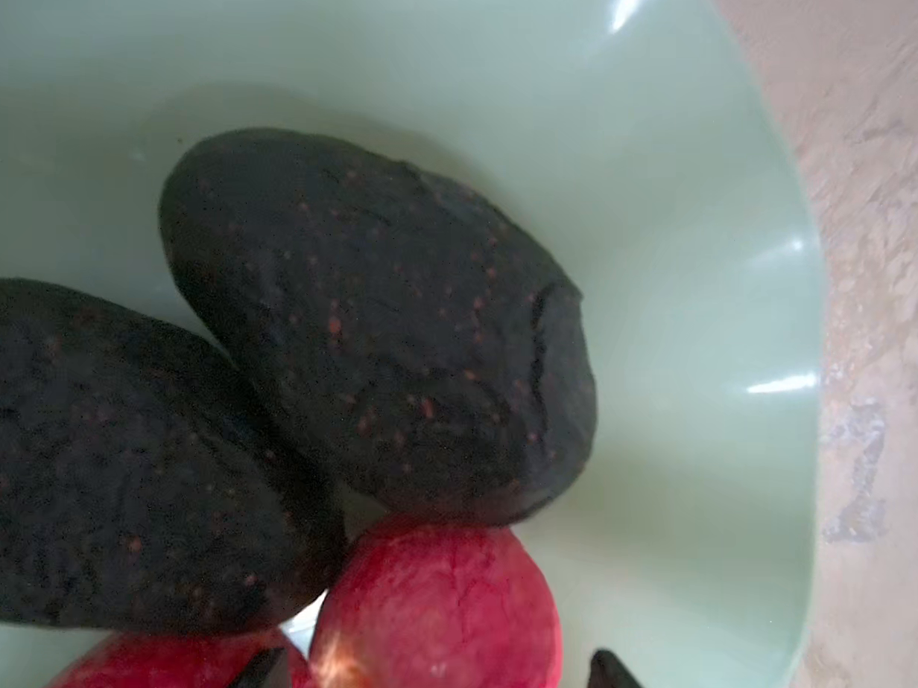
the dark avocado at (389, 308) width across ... 5 centimetres
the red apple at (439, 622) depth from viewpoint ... 9 centimetres
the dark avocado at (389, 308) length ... 9 centimetres
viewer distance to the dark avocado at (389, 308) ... 8 centimetres
